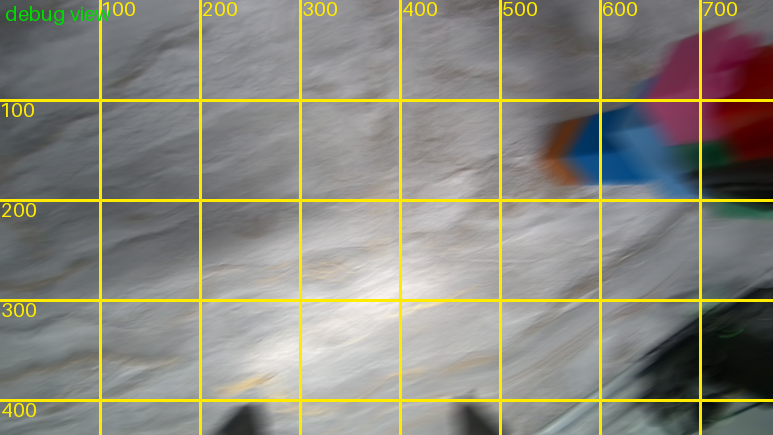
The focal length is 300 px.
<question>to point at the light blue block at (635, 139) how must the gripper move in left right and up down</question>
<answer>Right: 14.2 centimeters and up: 6.7 centimeters</answer>
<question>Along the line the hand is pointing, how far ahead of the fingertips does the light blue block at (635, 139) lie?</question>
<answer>Approx. 10.1 centimeters</answer>
